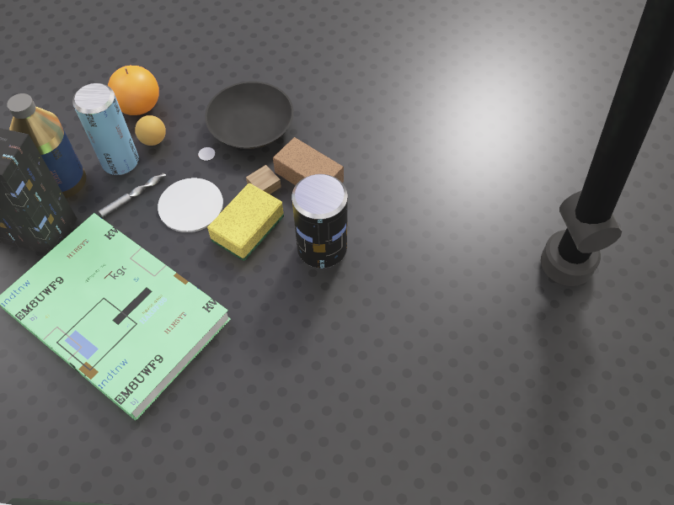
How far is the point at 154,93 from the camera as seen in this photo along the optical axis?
3.364ft

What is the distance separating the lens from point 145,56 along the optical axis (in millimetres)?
1121

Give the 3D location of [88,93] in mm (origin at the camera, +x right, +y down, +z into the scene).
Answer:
(-318, -203, 896)

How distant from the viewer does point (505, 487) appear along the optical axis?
0.77 metres

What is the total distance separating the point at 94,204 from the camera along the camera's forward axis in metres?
0.97

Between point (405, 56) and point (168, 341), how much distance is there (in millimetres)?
593

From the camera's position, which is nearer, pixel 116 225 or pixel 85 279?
pixel 85 279

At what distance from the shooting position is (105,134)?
0.92m

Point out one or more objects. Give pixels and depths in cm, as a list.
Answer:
- bottle (48, 142): 88.7 cm
- can (320, 220): 81.3 cm
- bowl (248, 114): 104.9 cm

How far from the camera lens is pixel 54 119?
2.941 ft

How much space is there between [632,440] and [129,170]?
73.7cm

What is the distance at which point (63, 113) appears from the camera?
3.473 ft

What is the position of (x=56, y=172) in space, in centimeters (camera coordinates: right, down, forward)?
(-37.2, -10.7, 92.9)

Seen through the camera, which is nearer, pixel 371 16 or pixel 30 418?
pixel 30 418

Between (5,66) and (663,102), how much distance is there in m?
1.02

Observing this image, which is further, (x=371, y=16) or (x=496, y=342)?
(x=371, y=16)

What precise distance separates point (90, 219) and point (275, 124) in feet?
0.97

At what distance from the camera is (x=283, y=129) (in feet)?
3.34
